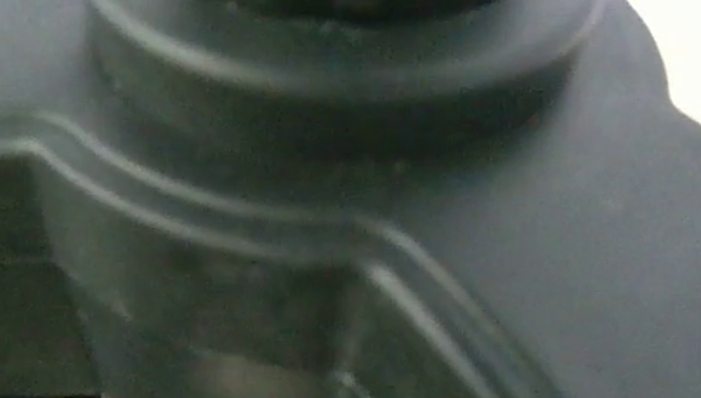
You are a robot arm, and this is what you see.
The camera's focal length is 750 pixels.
Distance (pixel (45, 383), the hub near (301, 214)) = 28 millimetres
Distance (pixel (137, 232), pixel (386, 96)) = 17 millimetres
Distance (pixel (32, 101), pixel (354, 277)) = 23 millimetres
Distance (pixel (52, 157), pixel (184, 108)) = 9 millimetres
depth at the hub near (301, 214) = 46 millimetres
pixel (32, 101) distance from lens = 46 millimetres
